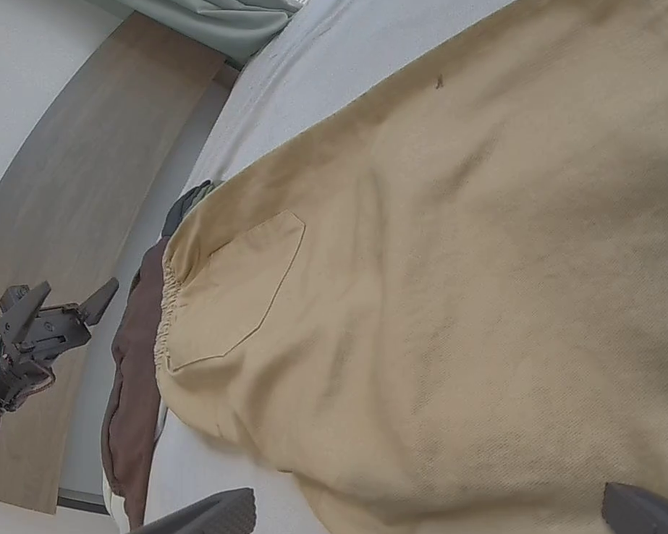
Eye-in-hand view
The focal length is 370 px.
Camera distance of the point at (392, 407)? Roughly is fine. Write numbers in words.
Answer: Twelve centimetres.
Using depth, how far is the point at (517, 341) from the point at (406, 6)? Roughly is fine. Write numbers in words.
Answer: Thirty-seven centimetres.
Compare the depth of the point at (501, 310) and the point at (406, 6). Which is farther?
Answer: The point at (406, 6).
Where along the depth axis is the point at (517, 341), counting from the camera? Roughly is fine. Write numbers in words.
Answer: Eleven centimetres.
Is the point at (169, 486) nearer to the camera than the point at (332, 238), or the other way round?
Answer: The point at (332, 238).
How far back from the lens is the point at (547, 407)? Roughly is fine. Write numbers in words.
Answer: Nine centimetres.
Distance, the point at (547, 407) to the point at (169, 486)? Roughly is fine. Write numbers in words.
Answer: Forty centimetres.
